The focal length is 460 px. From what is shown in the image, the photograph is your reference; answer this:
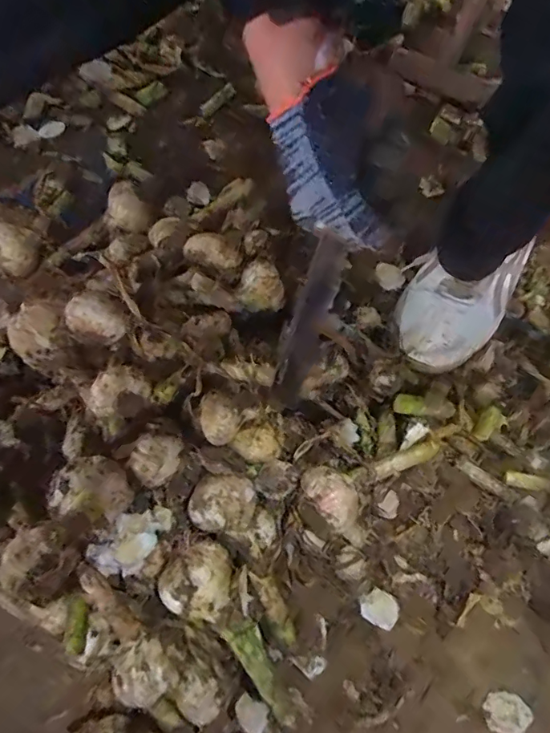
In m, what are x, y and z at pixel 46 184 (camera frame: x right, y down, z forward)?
(-0.265, -0.210, 0.535)

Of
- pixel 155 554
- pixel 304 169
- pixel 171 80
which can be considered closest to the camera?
pixel 304 169

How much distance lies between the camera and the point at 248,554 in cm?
38.3

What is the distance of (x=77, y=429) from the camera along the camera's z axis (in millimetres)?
403

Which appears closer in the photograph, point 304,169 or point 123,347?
point 304,169

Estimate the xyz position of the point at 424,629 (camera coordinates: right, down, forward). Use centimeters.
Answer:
(13.4, 23.6, 41.5)

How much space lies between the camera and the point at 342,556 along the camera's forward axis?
422mm

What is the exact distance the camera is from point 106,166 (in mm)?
542

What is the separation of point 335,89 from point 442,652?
45.7cm

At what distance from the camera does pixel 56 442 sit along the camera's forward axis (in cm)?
44.3

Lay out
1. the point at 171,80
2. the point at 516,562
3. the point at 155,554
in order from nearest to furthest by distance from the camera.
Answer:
the point at 155,554
the point at 516,562
the point at 171,80

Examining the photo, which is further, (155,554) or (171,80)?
(171,80)

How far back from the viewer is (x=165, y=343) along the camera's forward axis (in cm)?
39.2

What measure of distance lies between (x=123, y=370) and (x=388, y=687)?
1.172 feet

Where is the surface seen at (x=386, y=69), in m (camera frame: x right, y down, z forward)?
(0.072, -0.192, 0.299)

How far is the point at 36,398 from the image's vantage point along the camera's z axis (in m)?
0.421

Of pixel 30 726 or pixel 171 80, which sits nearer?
pixel 30 726

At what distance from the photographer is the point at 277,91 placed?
29.8 centimetres

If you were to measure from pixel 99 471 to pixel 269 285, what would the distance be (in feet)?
0.707

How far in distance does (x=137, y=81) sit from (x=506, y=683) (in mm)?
740

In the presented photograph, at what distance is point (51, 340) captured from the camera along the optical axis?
0.403 meters

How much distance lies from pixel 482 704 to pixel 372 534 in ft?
0.539

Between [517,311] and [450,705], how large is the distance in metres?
0.385
